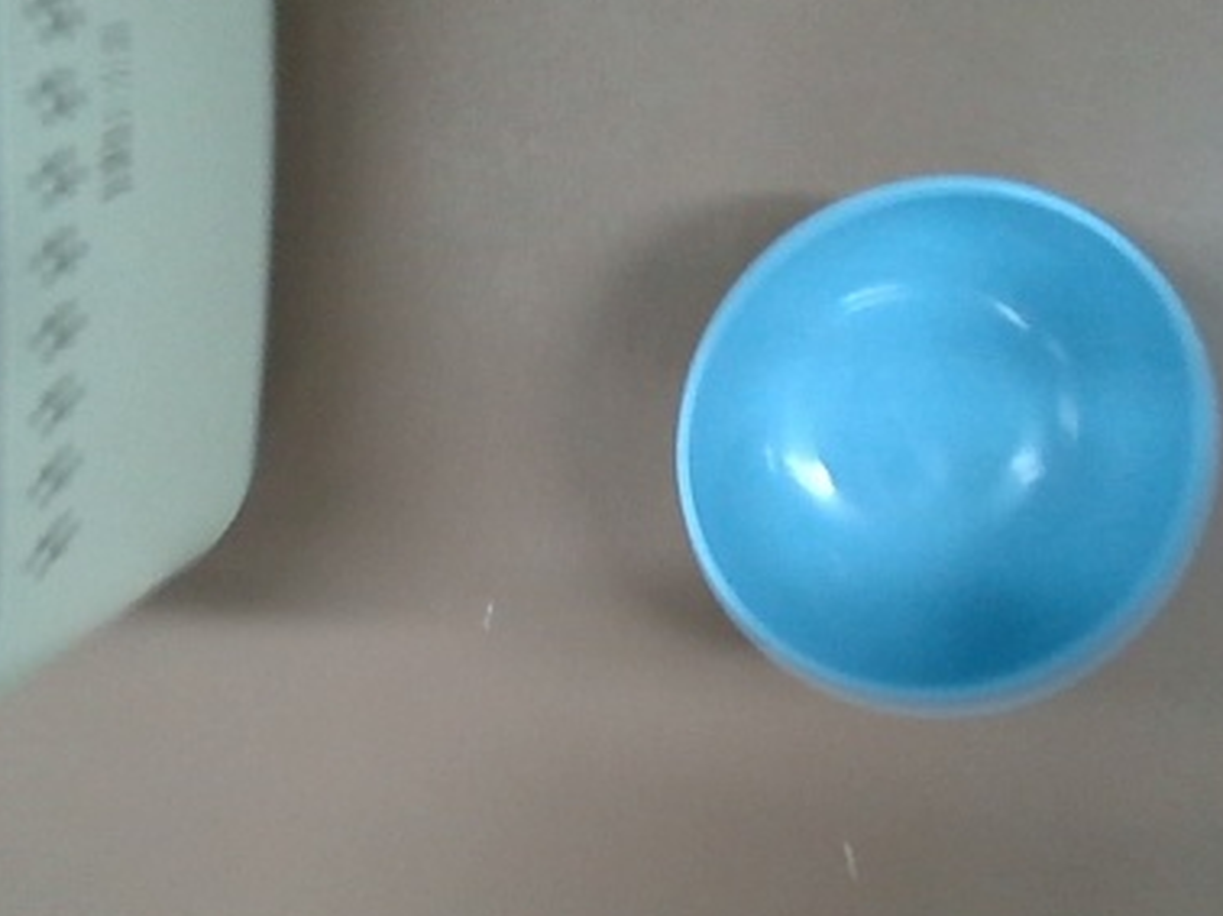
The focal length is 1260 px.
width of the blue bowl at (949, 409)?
About 13.7cm.
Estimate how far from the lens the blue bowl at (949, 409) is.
I'd estimate 34.9cm.
